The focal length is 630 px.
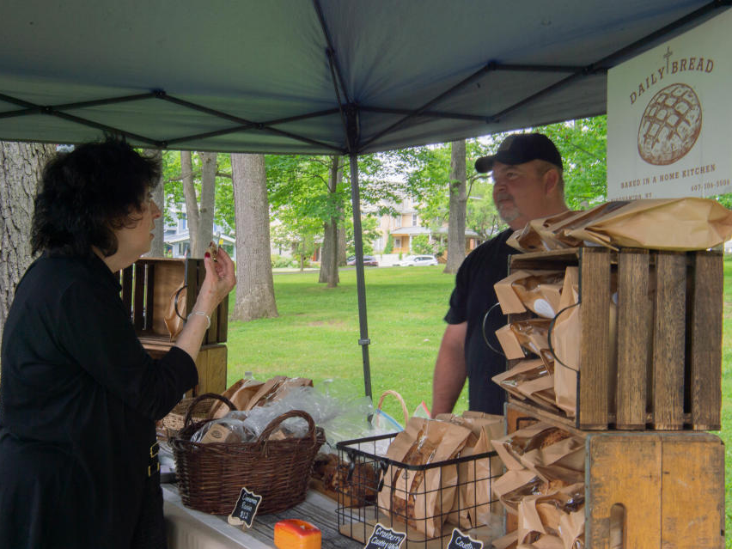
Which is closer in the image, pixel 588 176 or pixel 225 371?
pixel 225 371

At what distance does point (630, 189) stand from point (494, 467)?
2.70ft

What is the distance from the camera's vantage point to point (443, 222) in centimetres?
4066

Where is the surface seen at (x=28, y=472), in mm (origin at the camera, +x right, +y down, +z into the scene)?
(-781, 460, 1439)

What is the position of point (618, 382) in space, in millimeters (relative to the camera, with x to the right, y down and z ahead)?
(422, 181, 1069)

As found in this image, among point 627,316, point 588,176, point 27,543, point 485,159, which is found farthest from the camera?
point 588,176

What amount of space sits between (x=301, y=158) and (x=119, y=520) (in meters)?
14.5

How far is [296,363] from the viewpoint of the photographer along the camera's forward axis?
8.41 meters

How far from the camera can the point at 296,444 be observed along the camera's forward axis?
1745 millimetres

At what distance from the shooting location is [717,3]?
5.28ft

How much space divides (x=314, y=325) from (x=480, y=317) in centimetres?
906

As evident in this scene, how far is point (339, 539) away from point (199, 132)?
89.3 inches

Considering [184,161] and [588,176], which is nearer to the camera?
[588,176]

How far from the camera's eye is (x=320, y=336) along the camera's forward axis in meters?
10.3

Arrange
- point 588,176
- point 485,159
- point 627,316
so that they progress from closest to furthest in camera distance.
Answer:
point 627,316, point 485,159, point 588,176

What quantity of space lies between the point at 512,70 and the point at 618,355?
1501mm

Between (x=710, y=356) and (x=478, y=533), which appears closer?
(x=710, y=356)

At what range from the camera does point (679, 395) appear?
1089 mm

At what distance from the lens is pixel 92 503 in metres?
1.48

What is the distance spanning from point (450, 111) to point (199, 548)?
6.65 ft

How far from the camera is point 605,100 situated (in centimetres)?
259

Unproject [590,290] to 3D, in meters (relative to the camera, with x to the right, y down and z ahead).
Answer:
(0.37, 0.03, 1.05)

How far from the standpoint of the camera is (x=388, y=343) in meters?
9.96
